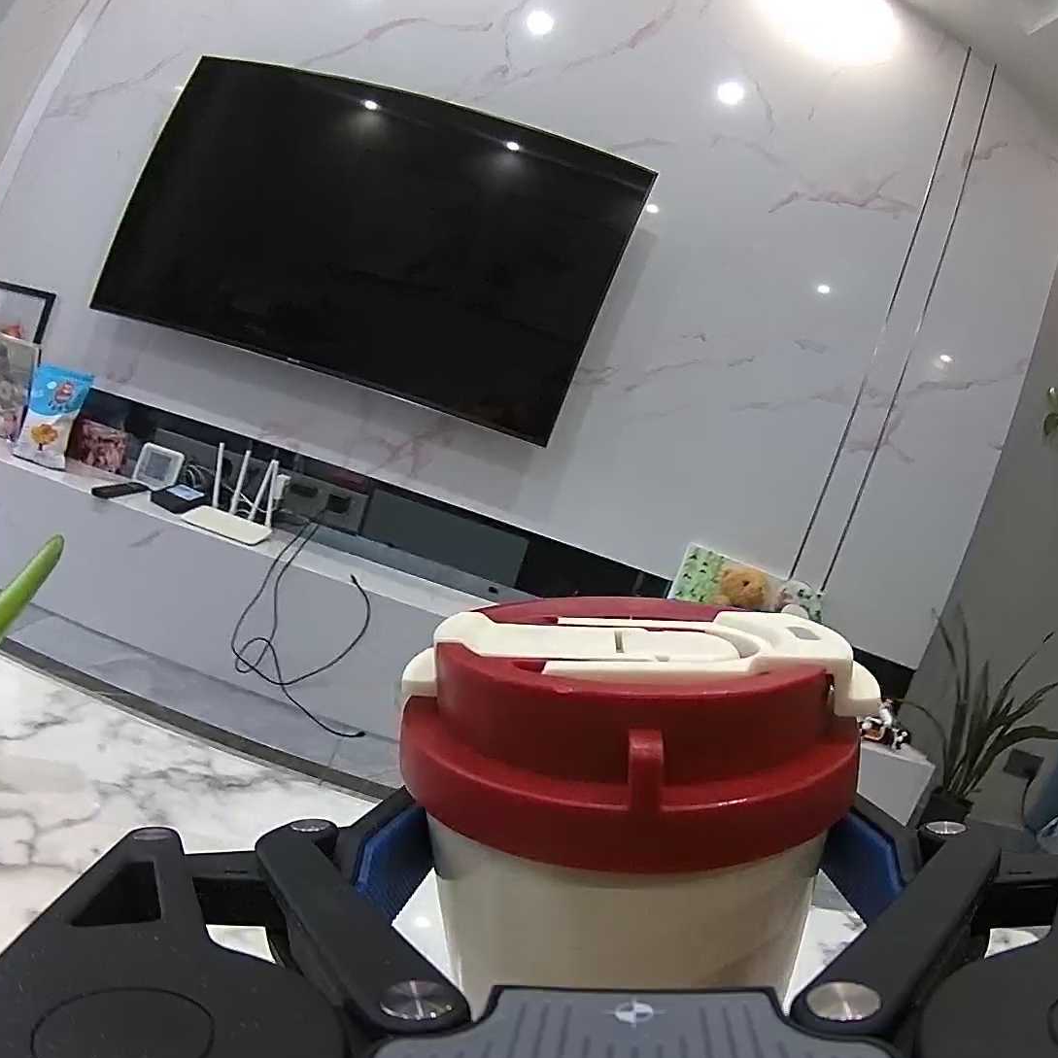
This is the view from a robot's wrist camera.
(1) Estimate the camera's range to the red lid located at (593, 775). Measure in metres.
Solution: About 0.096 metres from the camera.
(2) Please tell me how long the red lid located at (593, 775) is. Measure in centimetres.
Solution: Estimated 7.1 centimetres.
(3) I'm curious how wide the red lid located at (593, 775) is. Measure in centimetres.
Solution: Just about 2.5 centimetres.
